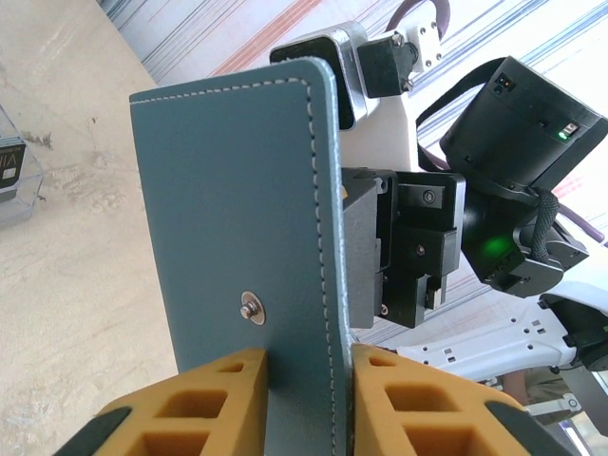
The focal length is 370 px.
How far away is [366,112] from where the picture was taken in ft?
0.516

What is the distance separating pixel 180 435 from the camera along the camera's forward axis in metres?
0.058

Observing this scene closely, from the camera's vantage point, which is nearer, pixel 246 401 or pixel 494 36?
pixel 246 401

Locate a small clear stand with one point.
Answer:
(15,175)

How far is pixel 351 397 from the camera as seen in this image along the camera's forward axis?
3.03 inches

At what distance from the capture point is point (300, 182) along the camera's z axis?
0.069 m

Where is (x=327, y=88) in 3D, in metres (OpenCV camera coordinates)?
(0.005, -0.023, 0.062)

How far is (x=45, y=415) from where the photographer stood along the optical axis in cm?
26.0

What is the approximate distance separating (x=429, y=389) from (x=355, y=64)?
12.3 cm

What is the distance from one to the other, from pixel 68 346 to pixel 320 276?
1.015 ft

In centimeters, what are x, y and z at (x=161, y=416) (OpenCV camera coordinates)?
(-2.4, 3.3, 6.3)

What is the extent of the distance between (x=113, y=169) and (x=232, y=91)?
0.439 meters

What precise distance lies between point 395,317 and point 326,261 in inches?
4.26

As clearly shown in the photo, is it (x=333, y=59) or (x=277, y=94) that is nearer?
(x=277, y=94)

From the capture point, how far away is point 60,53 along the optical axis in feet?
1.583

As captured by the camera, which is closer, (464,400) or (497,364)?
(464,400)

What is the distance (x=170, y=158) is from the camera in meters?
0.088

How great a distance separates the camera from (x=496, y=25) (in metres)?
0.613
